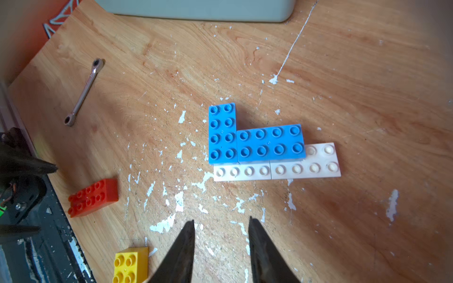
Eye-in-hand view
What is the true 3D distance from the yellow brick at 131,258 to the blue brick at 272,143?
Looks like 20.1 centimeters.

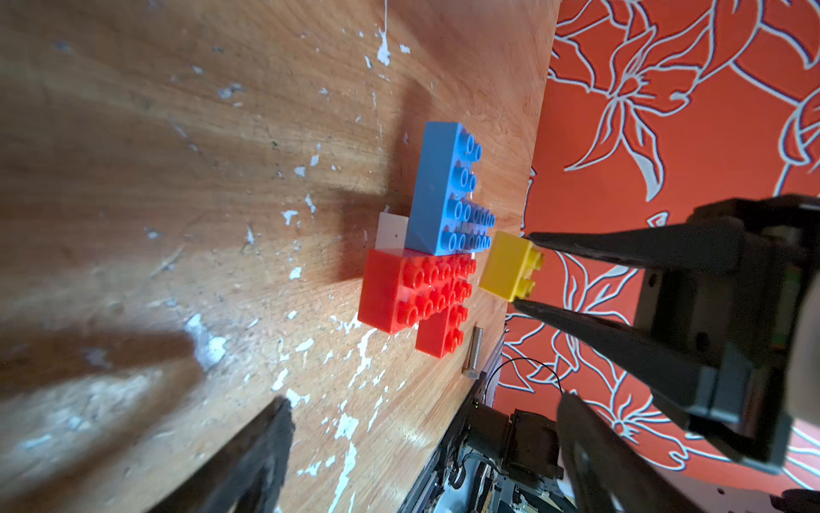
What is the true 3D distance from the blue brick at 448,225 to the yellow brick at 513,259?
Looks like 4.4 centimeters.

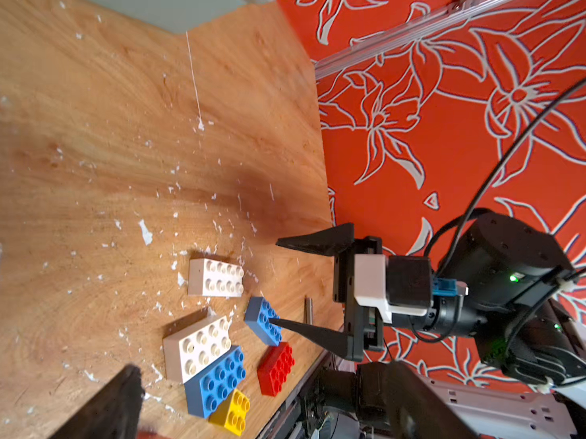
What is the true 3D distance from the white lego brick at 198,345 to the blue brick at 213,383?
Looks like 3.6 centimeters.

